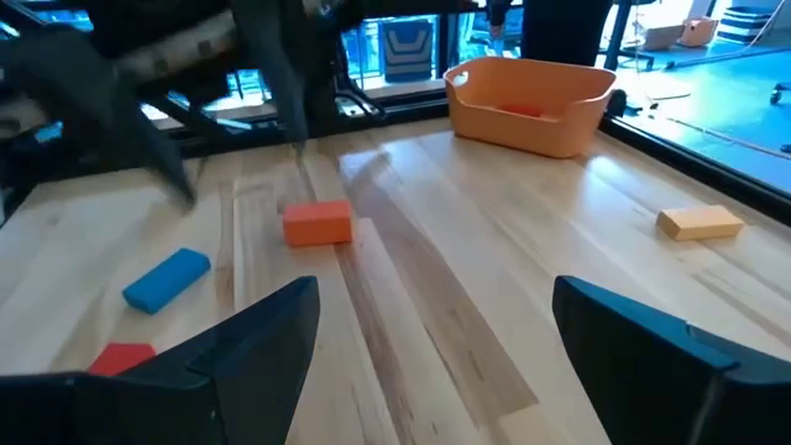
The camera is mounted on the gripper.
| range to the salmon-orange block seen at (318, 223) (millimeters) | 361 |
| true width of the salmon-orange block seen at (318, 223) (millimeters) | 40 |
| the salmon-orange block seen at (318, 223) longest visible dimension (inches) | 2.4 |
